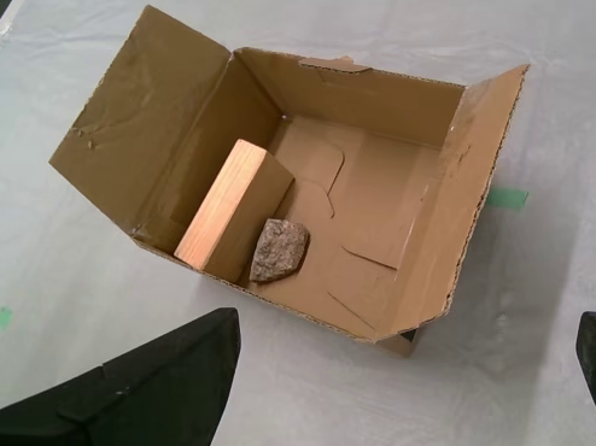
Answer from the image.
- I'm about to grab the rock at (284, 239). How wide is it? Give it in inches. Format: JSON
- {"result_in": 1.6}
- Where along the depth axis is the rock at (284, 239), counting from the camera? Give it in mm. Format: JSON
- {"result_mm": 408}
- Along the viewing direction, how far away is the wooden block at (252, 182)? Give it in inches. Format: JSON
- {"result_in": 15.6}
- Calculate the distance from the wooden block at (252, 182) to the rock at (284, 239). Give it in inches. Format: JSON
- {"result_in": 2.2}
